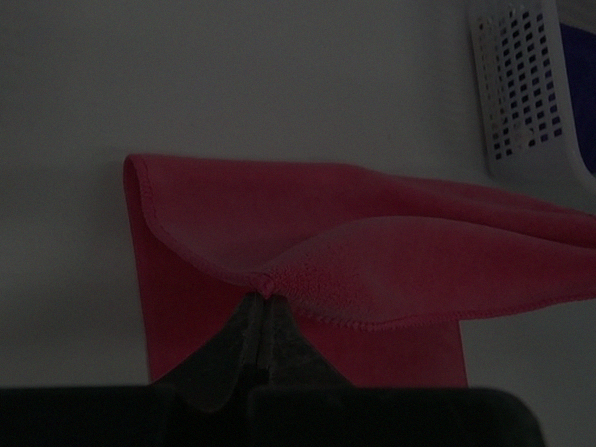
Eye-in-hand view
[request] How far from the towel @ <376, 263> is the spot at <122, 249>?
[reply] 155 millimeters.
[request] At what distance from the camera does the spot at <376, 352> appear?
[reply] 350 millimeters.
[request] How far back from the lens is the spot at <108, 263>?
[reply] 269 millimeters.
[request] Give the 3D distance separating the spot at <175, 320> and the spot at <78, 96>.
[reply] 146 millimeters.
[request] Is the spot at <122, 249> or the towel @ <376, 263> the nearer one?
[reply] The towel @ <376, 263>.
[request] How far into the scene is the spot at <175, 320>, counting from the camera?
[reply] 277 millimeters.
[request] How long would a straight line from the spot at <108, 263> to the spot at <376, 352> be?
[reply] 204 millimeters.
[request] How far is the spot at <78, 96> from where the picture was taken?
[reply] 277 millimeters.
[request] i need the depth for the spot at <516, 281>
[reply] 255 millimeters.
